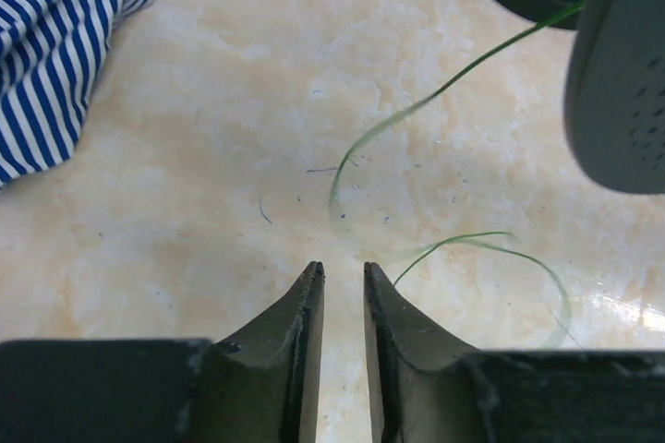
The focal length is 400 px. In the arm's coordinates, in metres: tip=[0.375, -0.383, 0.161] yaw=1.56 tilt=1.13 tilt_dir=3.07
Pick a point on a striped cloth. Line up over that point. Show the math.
Striped cloth: at (25, 45)
Where the gripper would land: (315, 298)
Offset right in the image ≈ -0.192 m
Offset up in the image ≈ 0.151 m
Image right, in the arm's axes = (cos(yaw), sin(yaw)) = (cos(1.56), sin(1.56)) = (0.011, 1.000)
Image up, in the arm's axes = (-sin(yaw), cos(yaw)) = (-1.000, 0.011)
Move = offset right × image right + offset up × image up = -0.192 × (0.011, 1.000) + 0.151 × (-1.000, 0.011) = (-0.153, -0.190) m
New position = tip + move = (0.375, -0.383) + (-0.153, -0.190) = (0.222, -0.573) m
Distance to move = √((-0.153)² + (-0.190)²) = 0.244 m
Lined up to begin with (within 0.02 m)? 0.244 ≥ 0.02, so no
